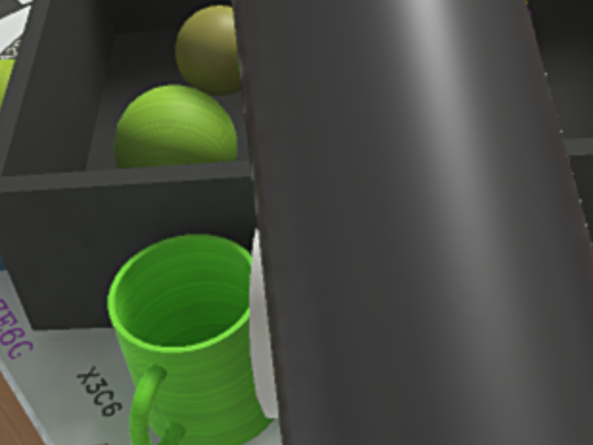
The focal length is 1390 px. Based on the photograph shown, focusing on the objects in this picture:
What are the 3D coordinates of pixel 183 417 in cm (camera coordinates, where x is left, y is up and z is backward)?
(6.1, -10.5, -74.8)

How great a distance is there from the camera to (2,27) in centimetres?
107.8

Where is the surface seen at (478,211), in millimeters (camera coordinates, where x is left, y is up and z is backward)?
(-38, 2, -289)

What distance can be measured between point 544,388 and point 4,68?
28.58 inches

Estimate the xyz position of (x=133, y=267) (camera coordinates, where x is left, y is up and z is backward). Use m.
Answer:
(0.089, -0.025, -0.756)

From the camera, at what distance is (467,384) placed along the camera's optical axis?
0.875 ft

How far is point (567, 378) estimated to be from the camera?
0.272 m

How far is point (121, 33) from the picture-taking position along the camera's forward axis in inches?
41.08

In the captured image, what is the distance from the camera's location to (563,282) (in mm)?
286

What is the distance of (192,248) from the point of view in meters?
0.767

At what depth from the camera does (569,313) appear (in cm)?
28.1

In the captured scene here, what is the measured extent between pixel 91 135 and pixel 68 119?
0.178 feet

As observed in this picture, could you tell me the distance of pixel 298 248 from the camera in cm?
30.3

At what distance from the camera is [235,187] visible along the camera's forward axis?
750 mm

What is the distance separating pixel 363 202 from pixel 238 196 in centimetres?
46.3
